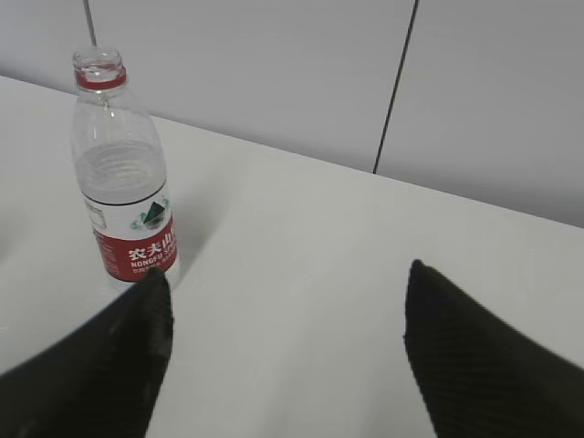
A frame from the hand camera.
Estimate the camera's range to the bottle at (123, 173).
1) 11.2 cm 2) 18.9 cm 3) 6.6 cm 4) 31.9 cm
4
Guess how far the spot at (24, 376) is from the lens.
1) 7.2 cm 2) 34.6 cm 3) 75.7 cm 4) 15.8 cm
1
Tell me the distance from the viewpoint to the spot at (231, 67).
1) 58.8 cm 2) 98.2 cm 3) 21.1 cm 4) 35.2 cm
1
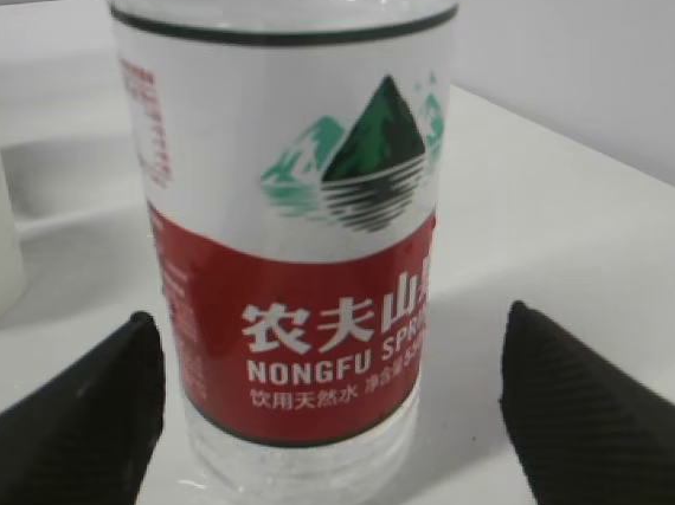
Estimate the camera's range to the spot at (442, 360).
1) 20.1 cm 2) 4.9 cm 3) 9.9 cm
1
Guess how far the spot at (102, 227) is from the lens.
1) 27.0 cm 2) 14.6 cm
1
Tell me the distance from the viewpoint to the spot at (66, 286).
1) 23.3 cm 2) 15.0 cm 3) 9.7 cm
1
